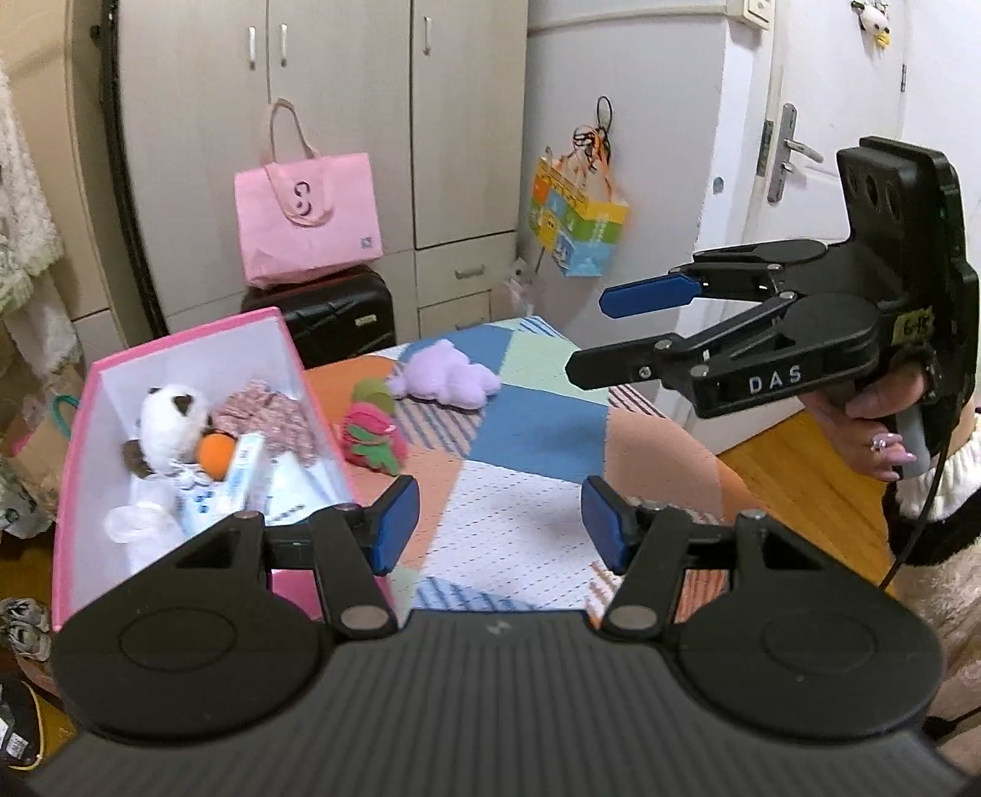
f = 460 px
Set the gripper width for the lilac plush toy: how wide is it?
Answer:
About 10.3 centimeters
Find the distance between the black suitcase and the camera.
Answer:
About 96.0 centimeters
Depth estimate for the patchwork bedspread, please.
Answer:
About 34.6 centimeters
